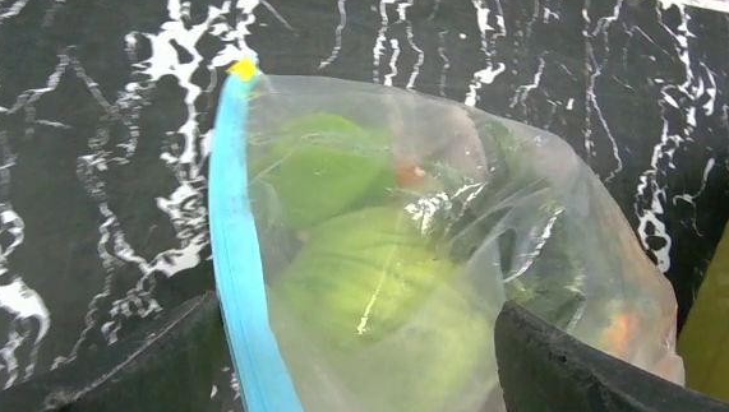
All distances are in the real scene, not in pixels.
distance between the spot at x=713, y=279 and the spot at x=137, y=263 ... 0.340 m
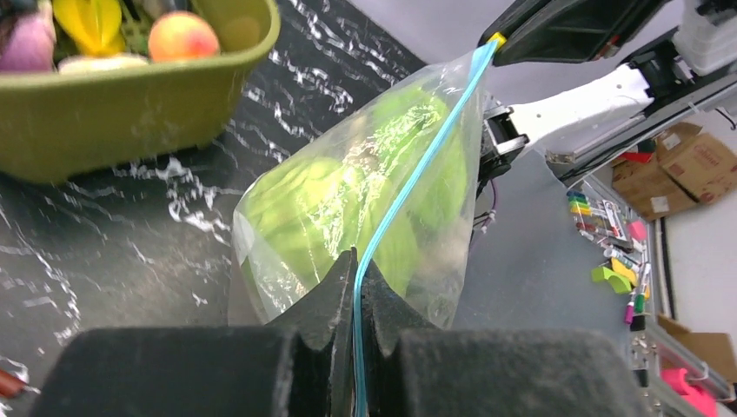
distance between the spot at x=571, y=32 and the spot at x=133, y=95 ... 0.314 m
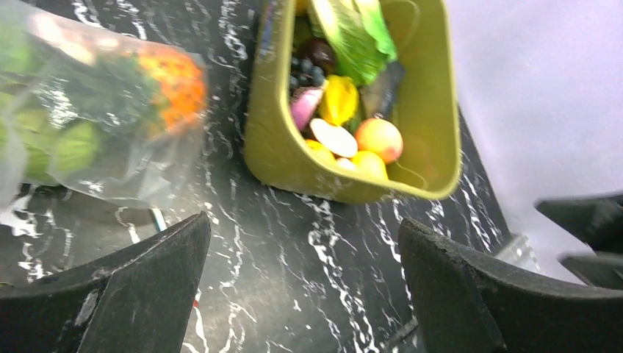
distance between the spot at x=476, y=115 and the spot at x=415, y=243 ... 0.796 m
